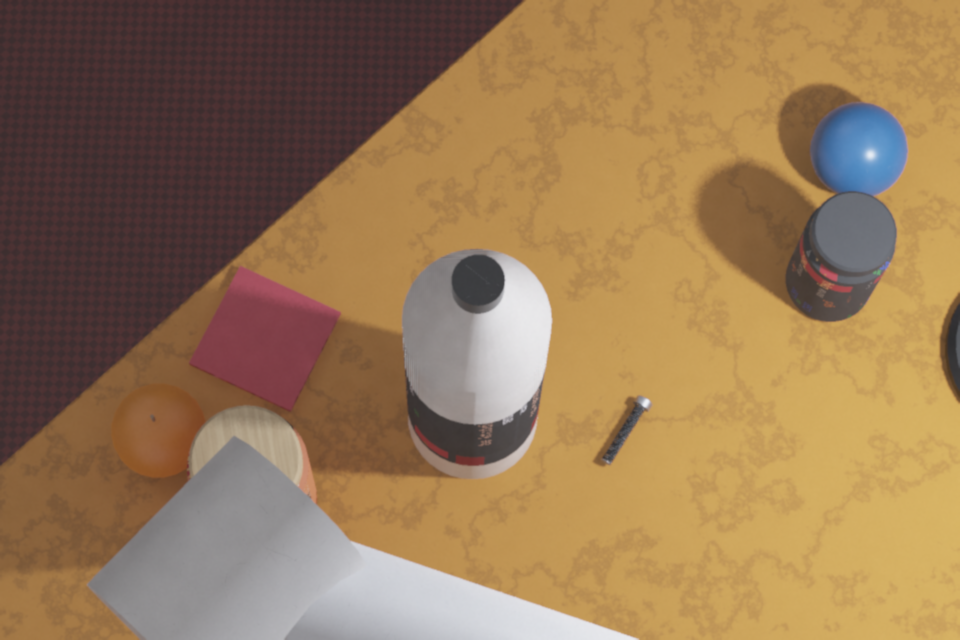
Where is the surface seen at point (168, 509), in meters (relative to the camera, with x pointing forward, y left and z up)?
(1.078, 0.143, -0.087)

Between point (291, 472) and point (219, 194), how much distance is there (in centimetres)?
120.2

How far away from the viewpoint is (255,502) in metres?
1.059

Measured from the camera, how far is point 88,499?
1584 mm

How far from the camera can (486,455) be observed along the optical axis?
5.009 ft

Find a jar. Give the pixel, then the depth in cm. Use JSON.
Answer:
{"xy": [841, 256], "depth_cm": 151.9}

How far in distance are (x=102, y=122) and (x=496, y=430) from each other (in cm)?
129.4

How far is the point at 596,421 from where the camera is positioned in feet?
5.262

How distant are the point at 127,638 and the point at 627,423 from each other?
364 mm

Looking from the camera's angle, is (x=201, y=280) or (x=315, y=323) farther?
(x=201, y=280)

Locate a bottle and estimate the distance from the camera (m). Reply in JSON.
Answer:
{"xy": [474, 361], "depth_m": 1.350}

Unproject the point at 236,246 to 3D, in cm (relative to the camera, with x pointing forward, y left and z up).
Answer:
(261.0, 27.1, 8.2)

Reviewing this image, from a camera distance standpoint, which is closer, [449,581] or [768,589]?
[449,581]

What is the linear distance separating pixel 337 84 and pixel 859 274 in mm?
1236

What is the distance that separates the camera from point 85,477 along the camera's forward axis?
1.588 meters

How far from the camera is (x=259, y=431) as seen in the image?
1.469m

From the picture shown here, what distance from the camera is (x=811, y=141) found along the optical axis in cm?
163.0

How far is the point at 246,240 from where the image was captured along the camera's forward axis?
2612 mm

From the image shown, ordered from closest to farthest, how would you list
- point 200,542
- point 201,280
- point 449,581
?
1. point 200,542
2. point 449,581
3. point 201,280
